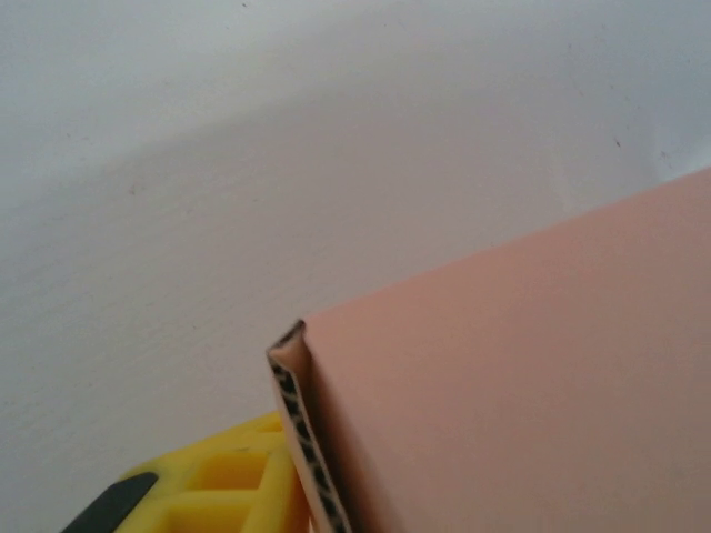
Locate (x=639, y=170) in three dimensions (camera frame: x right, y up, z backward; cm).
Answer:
(15.3, 5.1, -23.0)

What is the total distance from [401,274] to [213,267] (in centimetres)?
6.2

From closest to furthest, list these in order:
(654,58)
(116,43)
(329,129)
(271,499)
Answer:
(271,499), (116,43), (329,129), (654,58)

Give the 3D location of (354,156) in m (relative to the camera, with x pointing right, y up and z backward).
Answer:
(0.001, 0.039, -0.155)

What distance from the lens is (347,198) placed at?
0.149 metres

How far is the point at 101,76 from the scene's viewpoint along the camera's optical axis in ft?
0.408

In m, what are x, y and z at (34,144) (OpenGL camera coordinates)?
(-0.083, 0.032, -0.113)

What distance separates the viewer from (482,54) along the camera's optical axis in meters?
0.200

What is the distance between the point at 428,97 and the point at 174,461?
0.526 ft

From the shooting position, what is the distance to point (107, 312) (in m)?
0.110

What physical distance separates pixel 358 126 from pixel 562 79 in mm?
132

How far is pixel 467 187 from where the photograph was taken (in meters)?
0.175

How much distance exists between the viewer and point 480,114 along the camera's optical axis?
7.44 inches

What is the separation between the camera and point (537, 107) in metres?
0.208

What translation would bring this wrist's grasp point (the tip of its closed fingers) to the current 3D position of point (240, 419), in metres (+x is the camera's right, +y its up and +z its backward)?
(-0.032, -0.007, -0.024)

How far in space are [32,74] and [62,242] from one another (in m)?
0.048

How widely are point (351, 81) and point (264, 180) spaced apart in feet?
0.184

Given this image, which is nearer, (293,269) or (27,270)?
(27,270)

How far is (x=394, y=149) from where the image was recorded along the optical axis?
6.45 inches

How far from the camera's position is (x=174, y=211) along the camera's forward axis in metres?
0.124

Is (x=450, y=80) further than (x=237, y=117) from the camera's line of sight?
Yes

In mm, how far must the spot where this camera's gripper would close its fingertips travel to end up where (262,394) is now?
39

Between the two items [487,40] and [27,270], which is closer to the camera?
[27,270]

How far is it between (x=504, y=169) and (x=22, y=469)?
7.37 inches

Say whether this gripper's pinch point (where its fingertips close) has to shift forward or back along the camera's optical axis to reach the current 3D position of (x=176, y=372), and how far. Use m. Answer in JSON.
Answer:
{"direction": "forward", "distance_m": 0.021}

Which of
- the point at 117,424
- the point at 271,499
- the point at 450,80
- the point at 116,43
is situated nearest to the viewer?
the point at 271,499

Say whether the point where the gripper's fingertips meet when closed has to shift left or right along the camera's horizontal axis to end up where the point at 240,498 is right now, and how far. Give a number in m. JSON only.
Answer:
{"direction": "left", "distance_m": 0.017}
